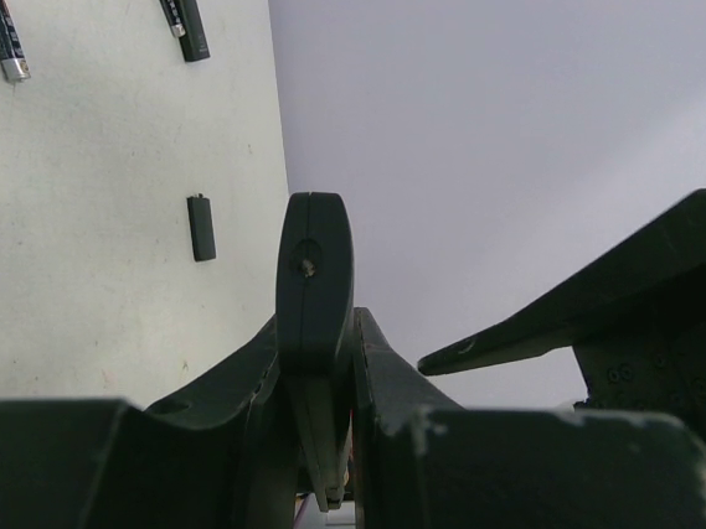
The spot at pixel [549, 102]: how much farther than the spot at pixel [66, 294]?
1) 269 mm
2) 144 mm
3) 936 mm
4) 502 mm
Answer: 4) 502 mm
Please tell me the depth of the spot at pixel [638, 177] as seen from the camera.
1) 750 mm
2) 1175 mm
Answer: 1) 750 mm
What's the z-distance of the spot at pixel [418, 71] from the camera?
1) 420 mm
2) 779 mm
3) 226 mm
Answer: 2) 779 mm
